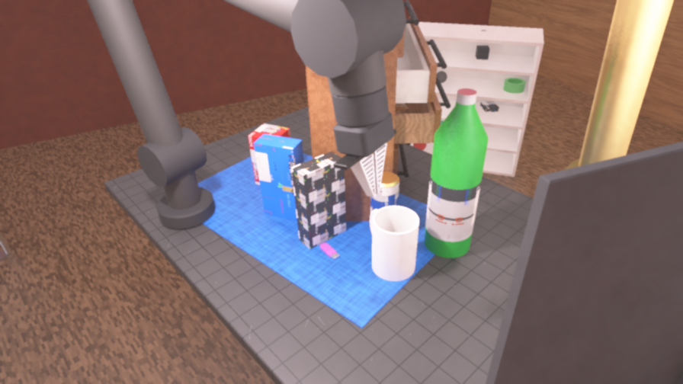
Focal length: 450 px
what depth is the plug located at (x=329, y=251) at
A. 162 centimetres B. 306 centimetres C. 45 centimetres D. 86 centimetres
D

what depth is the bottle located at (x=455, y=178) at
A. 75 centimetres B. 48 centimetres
A

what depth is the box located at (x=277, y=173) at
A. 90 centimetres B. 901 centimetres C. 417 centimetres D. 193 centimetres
A

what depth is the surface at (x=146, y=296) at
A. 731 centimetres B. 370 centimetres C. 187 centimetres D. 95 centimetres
C

